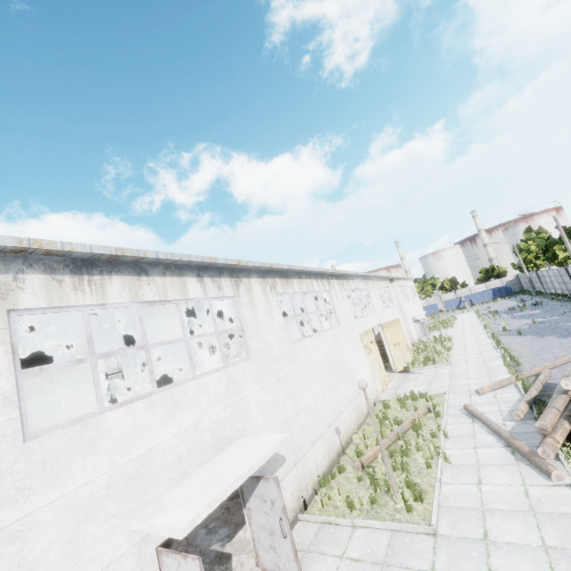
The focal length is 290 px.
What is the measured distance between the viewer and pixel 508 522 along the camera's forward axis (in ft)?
21.1

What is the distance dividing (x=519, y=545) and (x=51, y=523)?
28.2 feet

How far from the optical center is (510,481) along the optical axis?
7.63m

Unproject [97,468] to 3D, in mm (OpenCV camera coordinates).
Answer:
(-3243, 3166, 4930)

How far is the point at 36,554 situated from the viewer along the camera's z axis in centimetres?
405

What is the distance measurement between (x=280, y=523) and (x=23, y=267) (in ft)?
24.6

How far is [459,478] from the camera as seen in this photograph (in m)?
8.31

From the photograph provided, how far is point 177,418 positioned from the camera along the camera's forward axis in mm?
6406

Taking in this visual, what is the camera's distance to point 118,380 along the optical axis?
32.4 metres

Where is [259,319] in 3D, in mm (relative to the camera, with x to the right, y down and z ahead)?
(-920, 1201, 9984)

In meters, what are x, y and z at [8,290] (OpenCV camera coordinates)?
(-4.57, 0.08, 4.71)

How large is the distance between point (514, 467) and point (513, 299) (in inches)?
2104

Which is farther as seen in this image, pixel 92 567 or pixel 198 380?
pixel 198 380

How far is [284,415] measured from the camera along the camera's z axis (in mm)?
9461

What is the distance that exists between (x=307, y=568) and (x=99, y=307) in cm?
762

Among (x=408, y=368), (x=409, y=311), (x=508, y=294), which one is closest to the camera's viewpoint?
(x=408, y=368)

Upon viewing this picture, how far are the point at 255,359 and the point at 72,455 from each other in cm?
516

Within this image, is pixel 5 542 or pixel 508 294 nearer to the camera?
pixel 5 542

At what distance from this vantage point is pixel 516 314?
3353 centimetres

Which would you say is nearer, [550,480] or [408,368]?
[550,480]

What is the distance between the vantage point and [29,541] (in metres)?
4.04

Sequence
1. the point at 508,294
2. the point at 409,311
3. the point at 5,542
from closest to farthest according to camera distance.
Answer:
the point at 5,542 → the point at 409,311 → the point at 508,294

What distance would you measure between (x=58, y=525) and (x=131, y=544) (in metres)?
1.34
